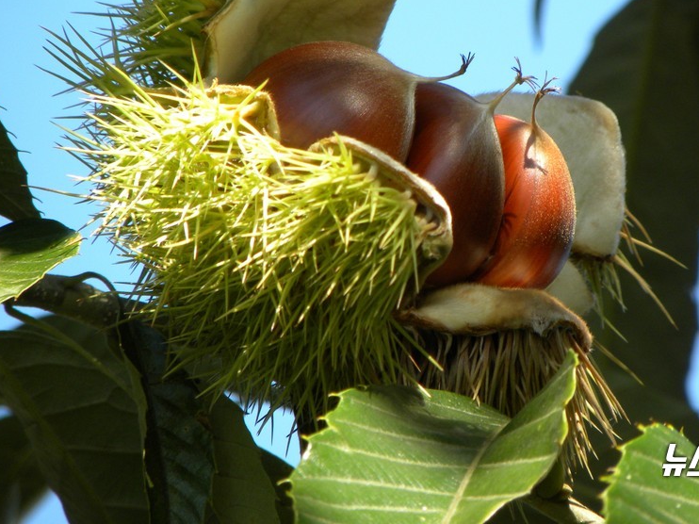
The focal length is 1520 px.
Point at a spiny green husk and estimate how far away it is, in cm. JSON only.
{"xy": [259, 243], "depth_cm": 21.8}
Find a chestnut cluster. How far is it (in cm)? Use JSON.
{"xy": [442, 152], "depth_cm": 23.2}
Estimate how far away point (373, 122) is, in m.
0.23
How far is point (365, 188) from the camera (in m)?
0.22
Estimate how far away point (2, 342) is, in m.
0.26
